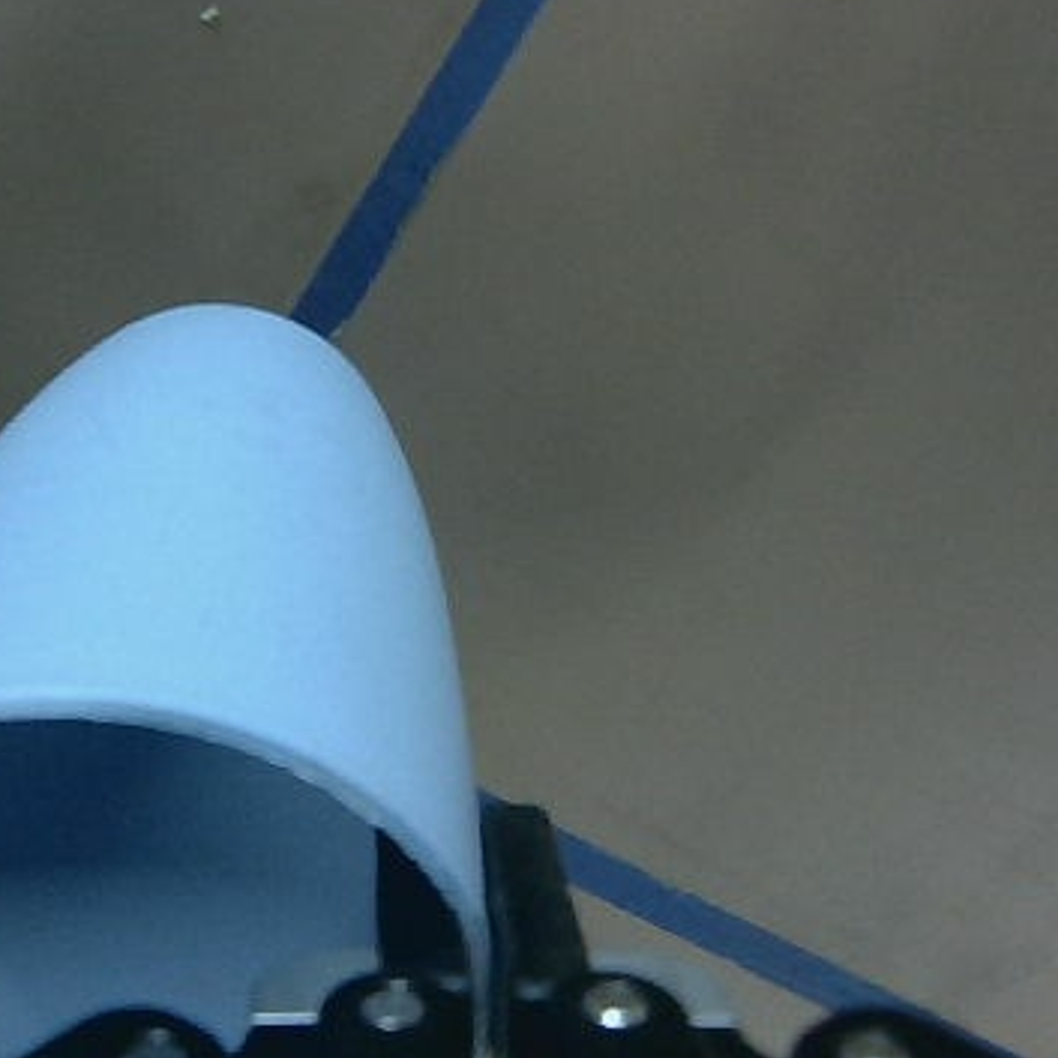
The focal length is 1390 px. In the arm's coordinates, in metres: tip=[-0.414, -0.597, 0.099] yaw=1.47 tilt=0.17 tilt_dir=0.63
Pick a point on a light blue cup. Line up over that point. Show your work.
Light blue cup: at (106, 744)
Going straight down, the gripper lands at: (355, 568)
Error right in the image ~ -0.044 m
Error up in the image ~ -0.004 m
Image right, in the arm's axes = (cos(yaw), sin(yaw)) = (cos(1.47), sin(1.47)) = (0.101, 0.995)
Image up, in the arm's axes = (-sin(yaw), cos(yaw)) = (-0.995, 0.101)
Move = error right * image right + error up * image up = -0.044 * (0.101, 0.995) + (-0.004) * (-0.995, 0.101) = (0.000, -0.044) m
Target = tip + move = (-0.414, -0.597) + (0.000, -0.044) = (-0.414, -0.641) m
Length of the move = sqrt(0.000**2 + (-0.044)**2) = 0.044 m
Lined up to begin with (within 0.02 m)? 0.044 >= 0.02, so no
